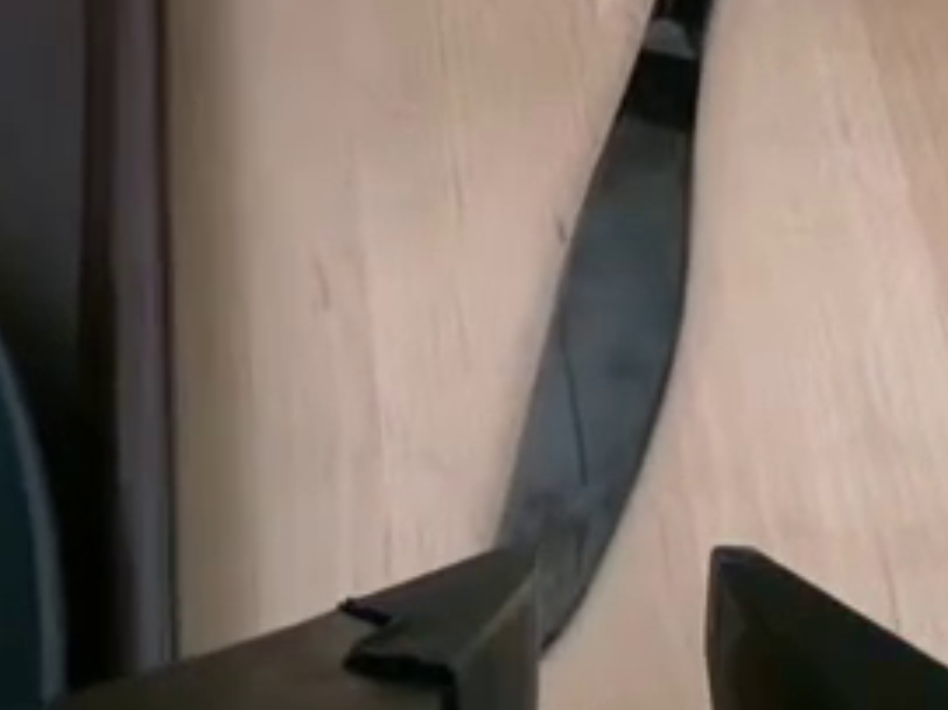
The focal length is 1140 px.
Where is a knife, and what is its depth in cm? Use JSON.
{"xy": [620, 302], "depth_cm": 18.6}
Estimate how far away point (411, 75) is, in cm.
20.5
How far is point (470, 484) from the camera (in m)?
0.177
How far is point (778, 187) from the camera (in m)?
0.194
